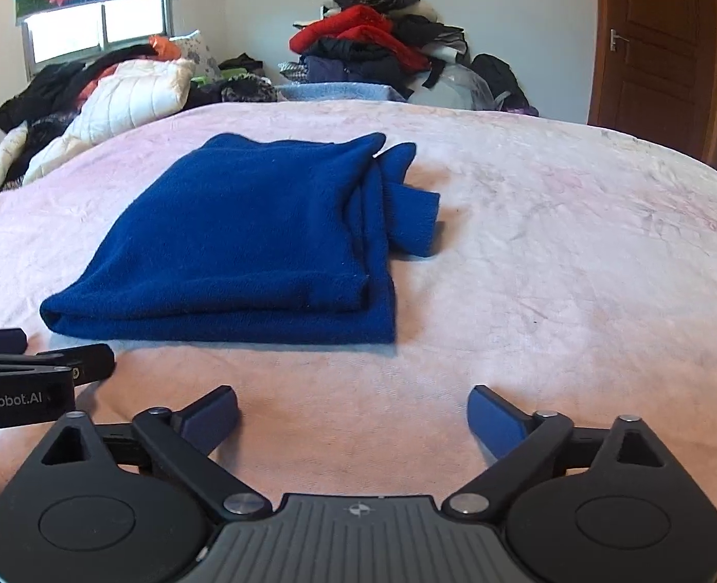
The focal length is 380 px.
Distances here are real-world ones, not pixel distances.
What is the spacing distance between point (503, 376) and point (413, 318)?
2.21 inches

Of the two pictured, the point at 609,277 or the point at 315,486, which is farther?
the point at 609,277

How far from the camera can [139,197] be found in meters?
0.27

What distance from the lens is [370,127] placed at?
52.1 cm

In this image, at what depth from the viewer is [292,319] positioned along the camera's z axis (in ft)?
0.59

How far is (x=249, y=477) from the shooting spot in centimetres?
12.7

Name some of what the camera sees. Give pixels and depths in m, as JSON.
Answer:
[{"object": "blue garment", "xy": [239, 244], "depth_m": 0.208}]

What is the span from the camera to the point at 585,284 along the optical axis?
21.1cm

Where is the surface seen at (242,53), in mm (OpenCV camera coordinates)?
(-889, -1829, 2433)

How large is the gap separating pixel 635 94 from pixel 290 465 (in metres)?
2.51

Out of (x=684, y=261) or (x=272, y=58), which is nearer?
(x=684, y=261)

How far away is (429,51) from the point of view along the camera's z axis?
163.5 centimetres

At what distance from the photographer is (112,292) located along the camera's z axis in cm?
19.3

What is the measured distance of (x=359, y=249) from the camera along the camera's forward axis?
20.6 cm

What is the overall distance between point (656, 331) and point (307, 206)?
222 millimetres

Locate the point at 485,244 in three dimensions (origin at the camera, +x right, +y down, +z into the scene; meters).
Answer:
(0.086, -0.032, 0.250)

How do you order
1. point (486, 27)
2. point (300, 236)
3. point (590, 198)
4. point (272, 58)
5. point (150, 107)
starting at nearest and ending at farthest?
point (300, 236) → point (590, 198) → point (150, 107) → point (486, 27) → point (272, 58)

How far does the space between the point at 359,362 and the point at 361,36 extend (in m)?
1.76
